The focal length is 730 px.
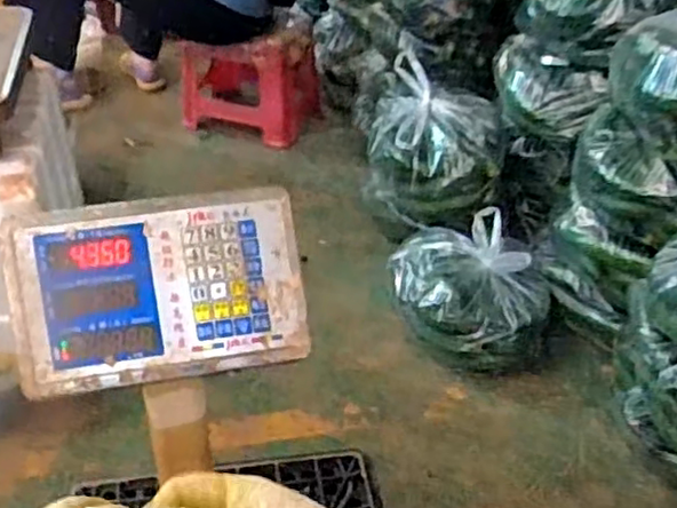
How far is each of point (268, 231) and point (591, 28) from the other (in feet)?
3.391

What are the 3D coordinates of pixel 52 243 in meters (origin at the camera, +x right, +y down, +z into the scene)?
(-0.232, -0.007, 0.581)

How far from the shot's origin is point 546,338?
4.885 ft

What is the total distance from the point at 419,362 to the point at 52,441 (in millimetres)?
672

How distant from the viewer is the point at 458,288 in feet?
4.426

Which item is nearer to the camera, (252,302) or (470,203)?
(252,302)

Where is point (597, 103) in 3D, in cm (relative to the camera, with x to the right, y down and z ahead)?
(46.6, -26.1, 145.0)

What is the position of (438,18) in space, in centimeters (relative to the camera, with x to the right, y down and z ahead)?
(20.3, -48.3, 168.8)

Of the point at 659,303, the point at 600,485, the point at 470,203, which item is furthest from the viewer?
the point at 470,203

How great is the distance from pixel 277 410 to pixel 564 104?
783 millimetres

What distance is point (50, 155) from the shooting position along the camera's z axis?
46.67 inches

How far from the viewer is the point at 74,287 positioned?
0.582 meters

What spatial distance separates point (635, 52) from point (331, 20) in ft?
3.737

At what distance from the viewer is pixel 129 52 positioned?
234.8 cm

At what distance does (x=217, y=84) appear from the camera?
2139 millimetres

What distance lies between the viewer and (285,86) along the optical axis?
2.043m

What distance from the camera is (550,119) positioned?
1.487 m

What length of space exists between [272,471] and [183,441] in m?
0.195

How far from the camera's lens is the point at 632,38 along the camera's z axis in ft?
4.055

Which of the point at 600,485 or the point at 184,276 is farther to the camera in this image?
the point at 600,485

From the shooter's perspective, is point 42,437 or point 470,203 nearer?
point 42,437

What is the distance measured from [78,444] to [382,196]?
811 millimetres

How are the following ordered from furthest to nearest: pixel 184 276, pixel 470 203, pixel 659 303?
pixel 470 203
pixel 659 303
pixel 184 276
